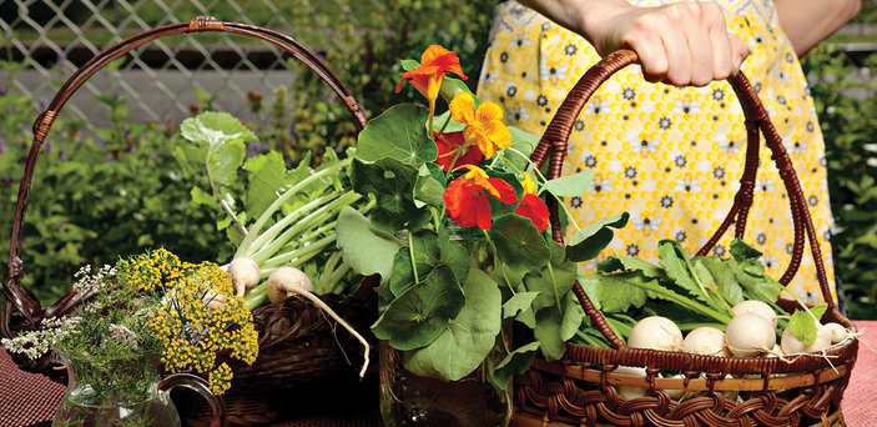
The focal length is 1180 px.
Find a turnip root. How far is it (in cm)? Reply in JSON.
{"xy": [305, 290], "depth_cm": 89.9}
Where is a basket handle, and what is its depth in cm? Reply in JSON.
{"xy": [740, 200], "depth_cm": 108.6}
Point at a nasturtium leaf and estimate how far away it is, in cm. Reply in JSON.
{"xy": [463, 333], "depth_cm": 80.6}
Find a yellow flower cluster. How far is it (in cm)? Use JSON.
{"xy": [195, 315], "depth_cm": 79.9}
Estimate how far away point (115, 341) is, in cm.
76.6
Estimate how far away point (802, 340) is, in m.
0.865
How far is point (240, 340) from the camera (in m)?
0.826
